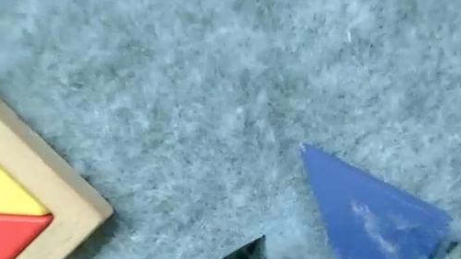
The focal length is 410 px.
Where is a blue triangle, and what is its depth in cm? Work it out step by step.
Position in the image: (376, 235)
Endpoints: (332, 247), (442, 210)
Size in pixels = √((442 - 332)² + (247 - 210)²) = 116 px
True size ≈ 3.5 cm
Depth = focal length · true size / size in pixels = 410 · 3.5 / 116 = 12.4 cm
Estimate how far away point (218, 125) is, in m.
0.121
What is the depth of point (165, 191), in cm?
12.5
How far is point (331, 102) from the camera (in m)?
0.119
